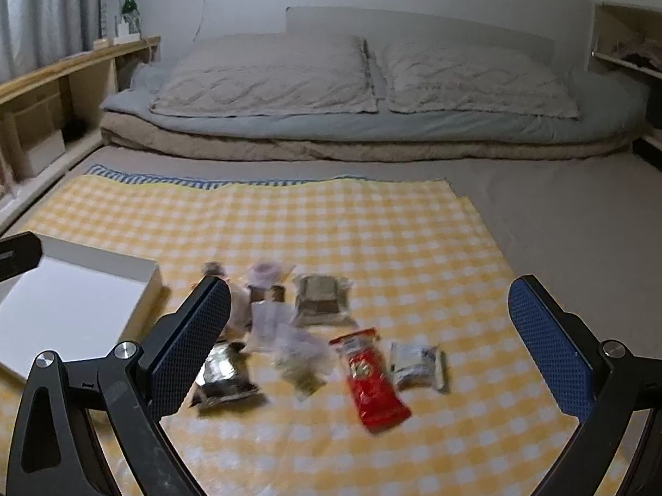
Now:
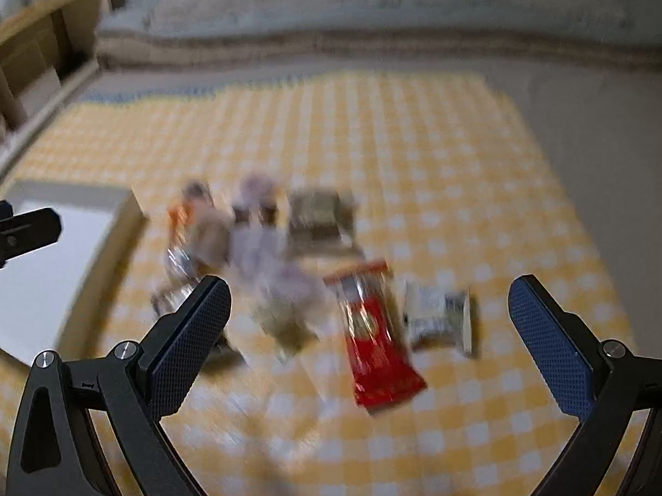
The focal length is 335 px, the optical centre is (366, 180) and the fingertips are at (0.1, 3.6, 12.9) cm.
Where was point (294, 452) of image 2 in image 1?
[315, 466]
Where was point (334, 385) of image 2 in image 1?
[341, 415]
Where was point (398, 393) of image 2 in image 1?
[392, 417]
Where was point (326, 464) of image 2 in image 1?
[341, 472]
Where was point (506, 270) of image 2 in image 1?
[467, 332]
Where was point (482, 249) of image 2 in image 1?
[447, 318]
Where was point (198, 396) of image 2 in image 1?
[229, 428]
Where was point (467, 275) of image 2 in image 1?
[436, 337]
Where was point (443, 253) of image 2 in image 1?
[417, 322]
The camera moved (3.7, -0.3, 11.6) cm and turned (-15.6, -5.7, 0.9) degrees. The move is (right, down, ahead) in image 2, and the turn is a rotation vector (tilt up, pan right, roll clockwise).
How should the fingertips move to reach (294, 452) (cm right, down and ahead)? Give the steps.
Match in image 1: (315, 466)
Lens distortion: too large to triangulate
Depth by eye: about 19.3 cm
Right of the camera: about -5.6 cm
Down from the camera: about 21.4 cm
From the fingertips = (right, down, depth) - fingertips = (-5.6, 21.4, 19.3) - (0.1, 3.6, 12.9) = (-5.7, 17.8, 6.4) cm
Would the fingertips close on that exact spot? no
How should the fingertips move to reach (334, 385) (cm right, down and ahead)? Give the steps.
Match in image 1: (341, 415)
Lens distortion: too large to triangulate
Depth by eye: about 24.1 cm
Right of the camera: about -2.7 cm
Down from the camera: about 17.2 cm
From the fingertips = (right, down, depth) - fingertips = (-2.7, 17.2, 24.1) - (0.1, 3.6, 12.9) = (-2.8, 13.6, 11.2) cm
Would the fingertips close on that exact spot? no
